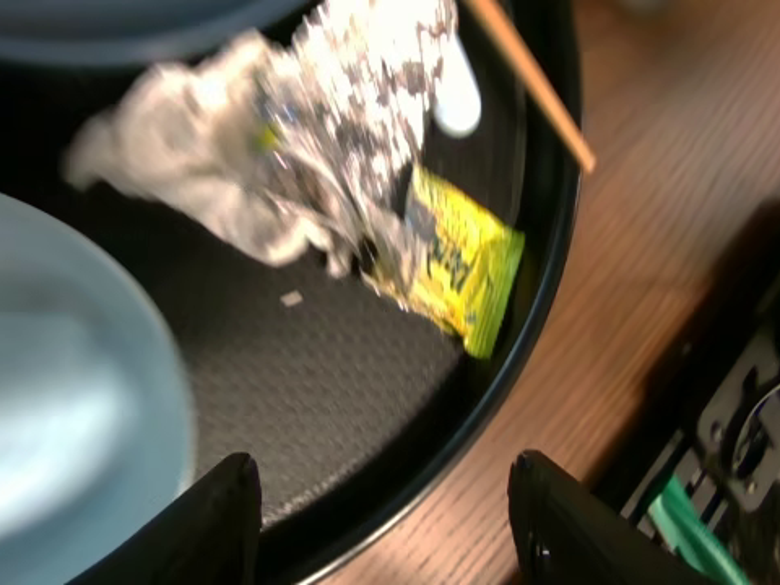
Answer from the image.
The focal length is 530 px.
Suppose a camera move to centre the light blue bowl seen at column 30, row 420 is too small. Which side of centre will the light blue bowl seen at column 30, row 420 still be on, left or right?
left
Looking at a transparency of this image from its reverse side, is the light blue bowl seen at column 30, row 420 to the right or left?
right
